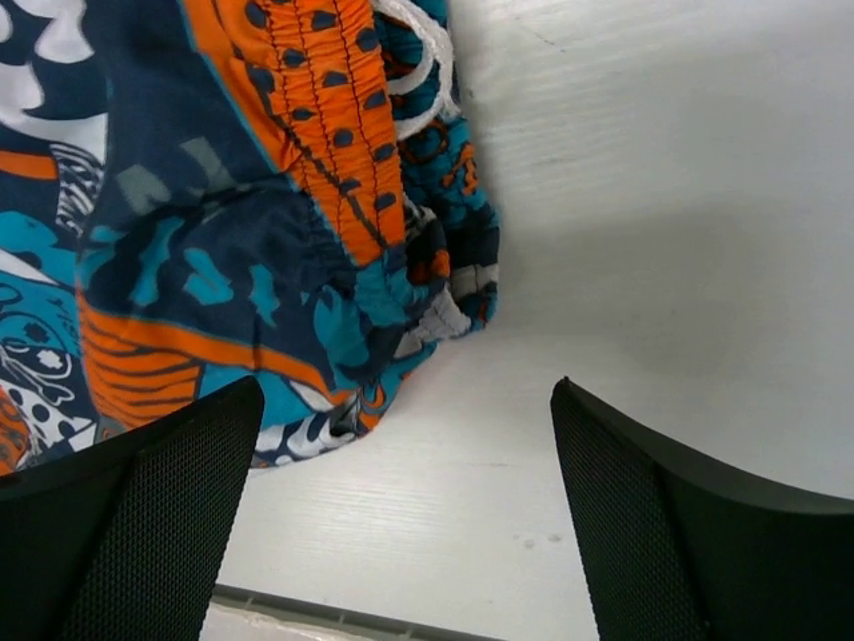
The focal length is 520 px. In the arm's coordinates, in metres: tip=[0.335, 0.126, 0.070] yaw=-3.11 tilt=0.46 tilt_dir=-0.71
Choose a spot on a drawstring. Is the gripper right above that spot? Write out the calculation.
Drawstring: pixel (437, 36)
Where the gripper would land: (438, 334)
Offset right in the picture ≈ -0.006 m
Offset up in the picture ≈ 0.085 m
Picture right, in the arm's axes = (cos(yaw), sin(yaw)) = (cos(-3.11), sin(-3.11)) = (-1.000, -0.032)
Picture up, in the arm's axes = (-sin(yaw), cos(yaw)) = (0.032, -1.000)
Move = offset right × picture right + offset up × picture up = -0.006 × (-1.000, -0.032) + 0.085 × (0.032, -1.000) = (0.009, -0.085) m
Goal = tip + move = (0.335, 0.126) + (0.009, -0.085) = (0.344, 0.041) m
Length of the move = √(0.009² + (-0.085)²) = 0.085 m
Lined up (within 0.02 m)? 0.085 ≥ 0.02, so no
